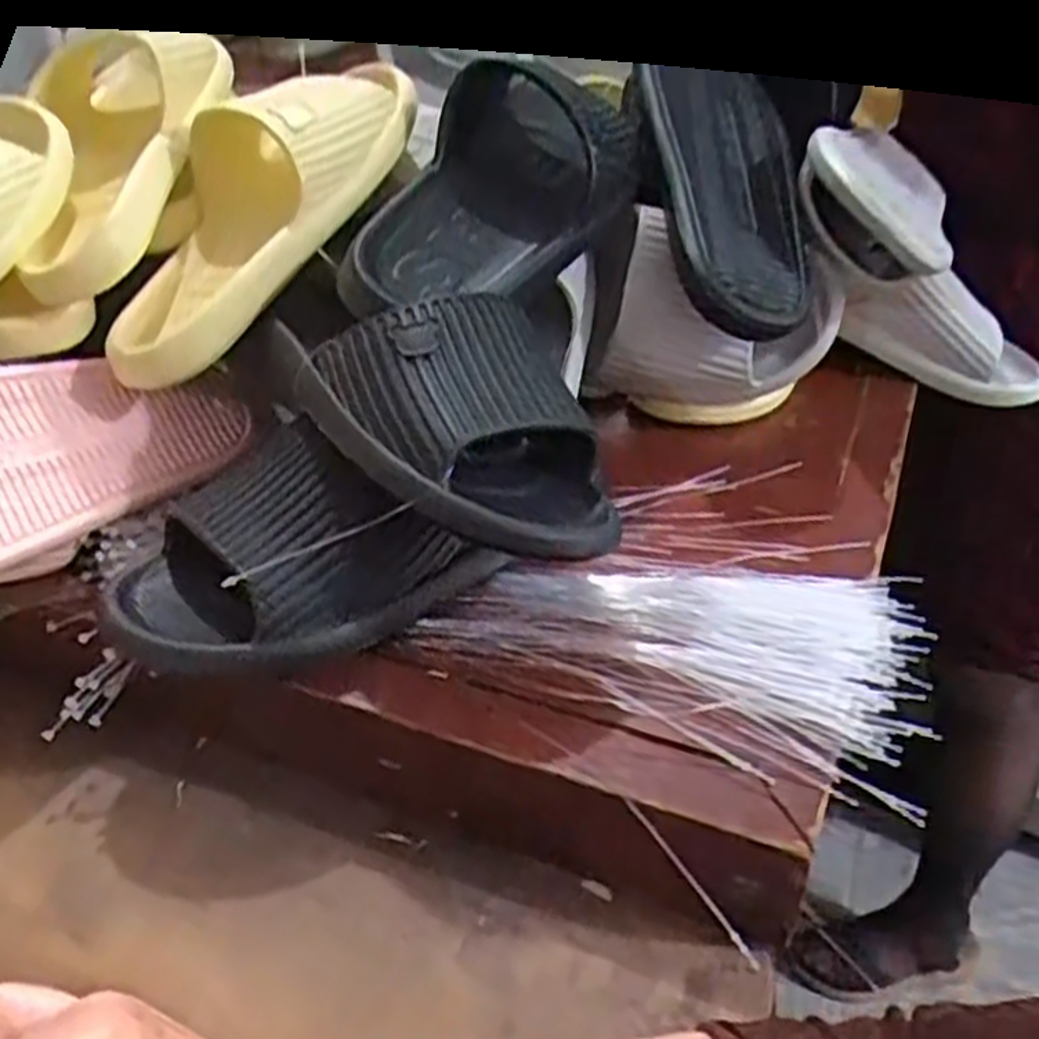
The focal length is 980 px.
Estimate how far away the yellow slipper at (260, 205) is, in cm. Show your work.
Opposite edges: (398, 68), (115, 379)
Physical size parallel to the image plane: about 22.8 cm
Size in pixels = sqrt((398 - 115)^2 + (379 - 68)^2) = 420 px
Depth = focal length * physical size / size in pixels = 980 * 22.8 / 420 = 53.2 cm
